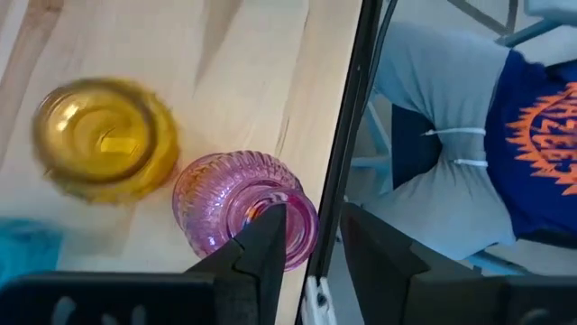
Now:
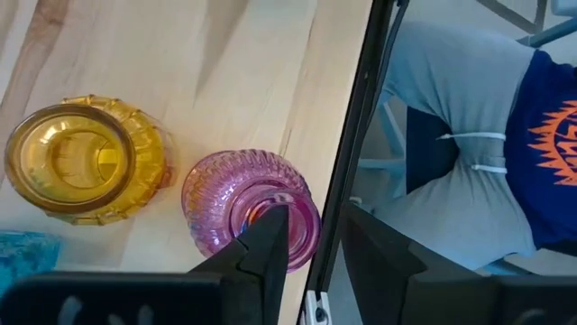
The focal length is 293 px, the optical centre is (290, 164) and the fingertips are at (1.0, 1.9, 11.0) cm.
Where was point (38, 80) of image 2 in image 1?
[36, 67]
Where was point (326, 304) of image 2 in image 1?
[326, 289]
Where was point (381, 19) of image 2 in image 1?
[372, 13]
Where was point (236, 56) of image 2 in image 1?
[234, 47]
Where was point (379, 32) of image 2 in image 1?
[370, 27]
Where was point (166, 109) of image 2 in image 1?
[166, 99]
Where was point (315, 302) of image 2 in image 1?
[316, 288]
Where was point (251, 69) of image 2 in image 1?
[248, 60]
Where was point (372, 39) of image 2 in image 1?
[364, 33]
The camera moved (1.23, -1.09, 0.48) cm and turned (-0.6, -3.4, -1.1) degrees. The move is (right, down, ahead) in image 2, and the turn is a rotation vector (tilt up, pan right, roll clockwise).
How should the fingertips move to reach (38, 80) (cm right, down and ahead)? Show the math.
Same point in image 1: (36, 67)
Lens distortion: small
Without the rotation = (36, 67) rotated by (0.6, 3.4, 1.1) degrees = (66, 64)
Parallax in x = 66 - 38 = 28 px
Pixels from centre = 66 - 290 = -224 px
Depth = (focal length * move right - pixels from centre * move ahead) / parallax = (293 * 1.23 - (-224) * 0.48) / 28 = (360.39 - (-107.52)) / 28 = 467.91 / 28 = 16.7 cm
Right of the camera ≈ -14.6 cm
Down from the camera ≈ -4.9 cm
Offset = (right, down, depth) - fingertips = (-14.6, -4.9, 16.7) - (1.0, 1.9, 11.0) = (-15.6, -6.8, 5.7) cm
Is that point where the fingertips would close? no
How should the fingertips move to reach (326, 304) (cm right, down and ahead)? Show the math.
Same point in image 1: (326, 289)
Lens distortion: small
Without the rotation = (326, 289) rotated by (0.6, 3.4, 1.1) degrees = (341, 287)
Parallax in y = 287 - 304 = -17 px
Pixels from centre = 287 - 164 = 123 px
Depth = (focal length * move down - pixels from centre * move ahead) / parallax = (293 * (-1.09) - 123 * 0.48) / (-17) = (-319.37 - 59.04) / (-17) = -378.41 / (-17) = 22.3 cm
Right of the camera = (x - centre x) * depth / focal length = (326 - 290) * 22.3 / 293 = 2.7 cm
Down from the camera = (y - centre y) * depth / focal length = (304 - 164) * 22.3 / 293 = 10.7 cm
Offset = (right, down, depth) - fingertips = (2.7, 10.7, 22.3) - (1.0, 1.9, 11.0) = (1.7, 8.8, 11.3) cm
Is that point where the fingertips would close? no
